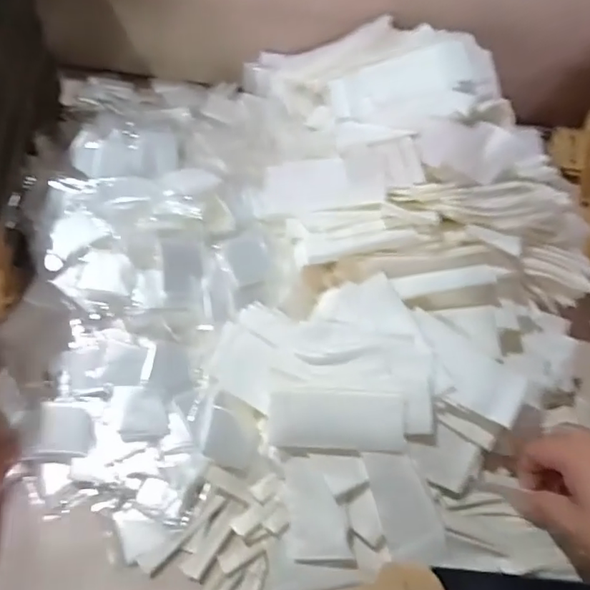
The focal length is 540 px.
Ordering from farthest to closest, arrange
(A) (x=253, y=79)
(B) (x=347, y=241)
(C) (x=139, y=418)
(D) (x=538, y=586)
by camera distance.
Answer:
1. (A) (x=253, y=79)
2. (B) (x=347, y=241)
3. (C) (x=139, y=418)
4. (D) (x=538, y=586)

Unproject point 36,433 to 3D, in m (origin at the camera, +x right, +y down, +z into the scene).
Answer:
(-0.205, 0.110, 0.413)

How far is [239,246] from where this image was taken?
0.458 m

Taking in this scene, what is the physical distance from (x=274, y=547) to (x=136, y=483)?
0.114 m

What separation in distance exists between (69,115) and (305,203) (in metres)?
0.279

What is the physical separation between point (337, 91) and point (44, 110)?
29.1cm

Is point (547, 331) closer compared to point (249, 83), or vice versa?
point (547, 331)

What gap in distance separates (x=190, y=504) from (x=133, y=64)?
0.493 meters

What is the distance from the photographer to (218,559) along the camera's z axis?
389 millimetres

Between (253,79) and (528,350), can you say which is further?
(253,79)

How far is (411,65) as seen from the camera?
0.453 metres

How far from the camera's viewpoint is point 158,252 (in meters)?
0.435

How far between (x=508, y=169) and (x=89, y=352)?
0.371 meters

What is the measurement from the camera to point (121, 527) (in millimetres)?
396

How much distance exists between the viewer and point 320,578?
39.5 cm

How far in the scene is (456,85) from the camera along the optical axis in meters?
0.442

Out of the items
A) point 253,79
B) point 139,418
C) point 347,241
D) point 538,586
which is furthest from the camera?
point 253,79

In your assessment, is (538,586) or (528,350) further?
(528,350)

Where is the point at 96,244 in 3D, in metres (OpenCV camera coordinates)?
(-0.167, -0.042, 0.442)

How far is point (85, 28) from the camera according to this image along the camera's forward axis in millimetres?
579

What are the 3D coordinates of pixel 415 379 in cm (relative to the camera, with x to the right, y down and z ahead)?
(8.7, 6.1, 40.6)

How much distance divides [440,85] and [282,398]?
277 mm

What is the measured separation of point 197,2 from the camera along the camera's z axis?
584 millimetres
